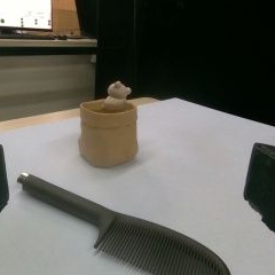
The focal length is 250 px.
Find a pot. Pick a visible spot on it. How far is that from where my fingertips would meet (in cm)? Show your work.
Where the fingertips would meet: at (122, 154), depth ≈ 11.4 cm
Pot: at (108, 133), depth ≈ 31.1 cm
Forward = object depth - fingertip depth = 31.1 - 11.4 = 19.7 cm
Right of the fingertips ≈ -0.1 cm
Down from the fingertips ≈ -1.3 cm
Straight-line distance = sqrt(forward^2 + right^2 + down^2) = sqrt(19.7^2 + (-0.1)^2 + (-1.3)^2) = 19.7 cm
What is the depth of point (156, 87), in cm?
145.3
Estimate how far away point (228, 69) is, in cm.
104.3
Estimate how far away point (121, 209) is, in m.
0.263
